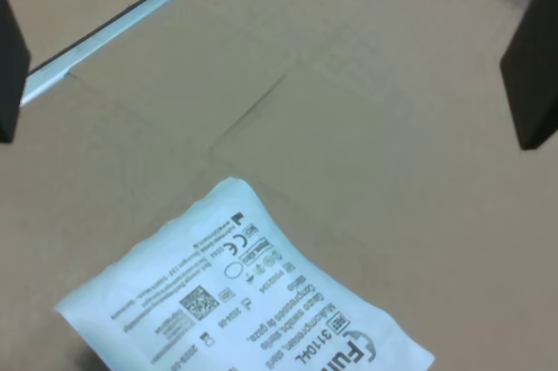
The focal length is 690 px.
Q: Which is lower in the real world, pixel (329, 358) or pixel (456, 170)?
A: pixel (456, 170)
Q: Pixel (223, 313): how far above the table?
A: 34mm
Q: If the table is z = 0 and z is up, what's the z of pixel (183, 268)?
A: 34mm
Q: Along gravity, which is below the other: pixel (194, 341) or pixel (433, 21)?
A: pixel (433, 21)
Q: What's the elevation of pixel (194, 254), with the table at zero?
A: 34mm
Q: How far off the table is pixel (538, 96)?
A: 143mm
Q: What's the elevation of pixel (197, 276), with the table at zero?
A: 34mm
